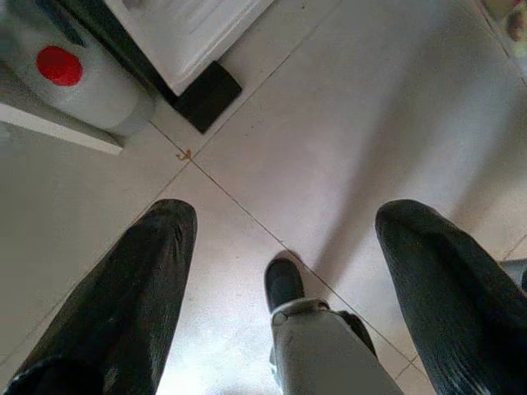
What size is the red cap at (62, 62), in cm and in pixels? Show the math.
True size ≈ 3.6 cm
Opposite edges: (51, 81), (68, 52)
Size in pixels = √((68 − 51)² + (81 − 52)²) = 34 px
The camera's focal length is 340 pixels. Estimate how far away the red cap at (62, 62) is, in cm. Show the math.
Depth = focal length × true size ÷ size in pixels = 340 × 3.6 ÷ 34 = 36.0 cm
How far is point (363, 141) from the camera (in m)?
0.62
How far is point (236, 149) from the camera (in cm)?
61.6
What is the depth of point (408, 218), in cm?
8.7
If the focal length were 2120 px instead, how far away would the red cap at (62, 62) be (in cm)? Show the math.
Depth = focal length × true size ÷ size in pixels = 2120 × 3.6 ÷ 34 = 224.5 cm
